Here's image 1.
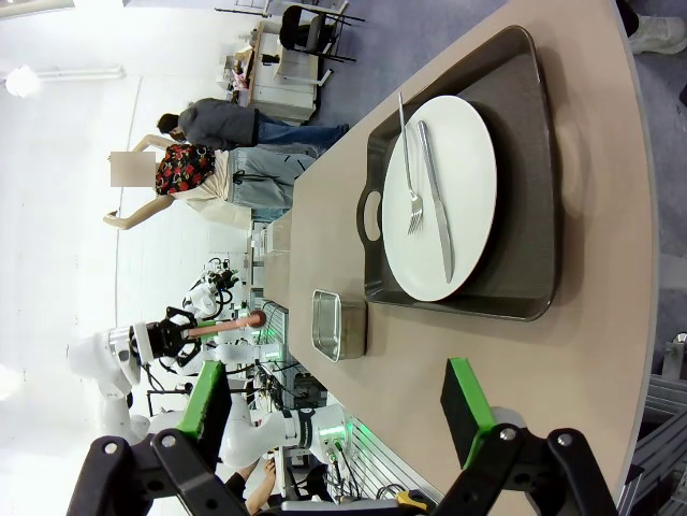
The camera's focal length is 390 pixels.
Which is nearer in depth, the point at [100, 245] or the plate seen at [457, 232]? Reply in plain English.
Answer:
When the point at [100, 245] and the plate seen at [457, 232] are compared by distance to the camera, the closer is the plate seen at [457, 232].
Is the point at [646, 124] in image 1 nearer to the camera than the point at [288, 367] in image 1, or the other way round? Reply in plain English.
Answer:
The point at [288, 367] in image 1 and the point at [646, 124] in image 1 differ in depth, and the closer of them is the point at [646, 124] in image 1.
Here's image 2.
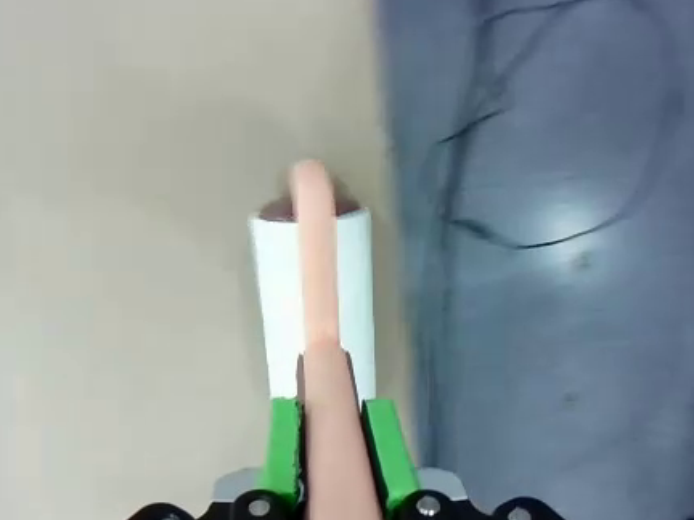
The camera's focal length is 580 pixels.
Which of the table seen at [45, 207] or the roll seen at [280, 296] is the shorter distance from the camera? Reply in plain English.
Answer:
Of the two, the table seen at [45, 207] and the roll seen at [280, 296], the one nearest the camera is the roll.
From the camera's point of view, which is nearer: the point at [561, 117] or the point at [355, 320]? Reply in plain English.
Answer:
Comparing the point at [561, 117] with the point at [355, 320], the nearer to the camera is the point at [355, 320].
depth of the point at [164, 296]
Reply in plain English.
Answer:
The depth at the point at [164, 296] is 0.26 metres.
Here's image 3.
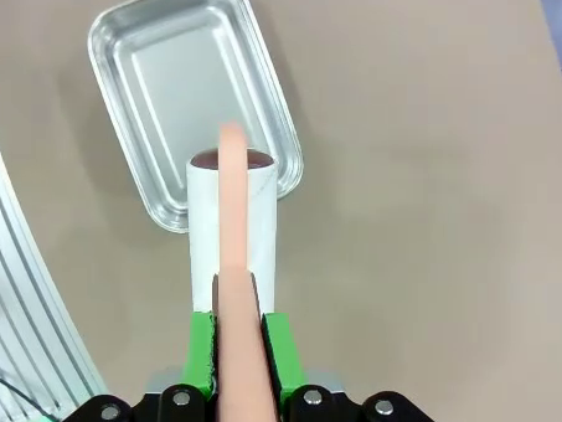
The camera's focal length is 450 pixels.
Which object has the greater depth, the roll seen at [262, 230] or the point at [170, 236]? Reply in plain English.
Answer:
When the roll seen at [262, 230] and the point at [170, 236] are compared by camera distance, the farther is the point at [170, 236].
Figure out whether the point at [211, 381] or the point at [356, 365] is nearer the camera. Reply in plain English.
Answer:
Comparing the point at [356, 365] and the point at [211, 381], the smaller distance from the camera belongs to the point at [211, 381].
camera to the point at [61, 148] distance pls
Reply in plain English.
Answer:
The camera sees the point at [61, 148] at a depth of 0.36 metres.
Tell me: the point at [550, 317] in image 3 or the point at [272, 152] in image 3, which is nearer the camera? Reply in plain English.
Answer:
Of the point at [550, 317] in image 3 and the point at [272, 152] in image 3, the camera is closer to the point at [272, 152] in image 3.
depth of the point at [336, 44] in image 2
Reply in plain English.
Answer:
The z-distance from the camera to the point at [336, 44] in image 2 is 0.23 metres.
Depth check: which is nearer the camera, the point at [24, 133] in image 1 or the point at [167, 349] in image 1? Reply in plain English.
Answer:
Between the point at [24, 133] in image 1 and the point at [167, 349] in image 1, the one that comes first in depth is the point at [167, 349] in image 1.
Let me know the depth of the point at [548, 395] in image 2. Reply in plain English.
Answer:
In camera coordinates, the point at [548, 395] in image 2 has a depth of 1.25 metres.
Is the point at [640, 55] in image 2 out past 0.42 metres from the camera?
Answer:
yes
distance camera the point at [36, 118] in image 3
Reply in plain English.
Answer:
The z-distance from the camera to the point at [36, 118] in image 3 is 0.35 metres.
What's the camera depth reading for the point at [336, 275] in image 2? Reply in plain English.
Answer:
Along the camera's viewing axis, the point at [336, 275] in image 2 is 0.18 metres out.
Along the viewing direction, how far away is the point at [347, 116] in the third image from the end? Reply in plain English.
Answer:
The camera is separated from the point at [347, 116] in the third image from the end by 3.49 metres.
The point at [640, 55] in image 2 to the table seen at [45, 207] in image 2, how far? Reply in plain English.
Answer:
Going straight from the point at [640, 55] in image 2 to the table seen at [45, 207] in image 2 covers 1.14 metres.
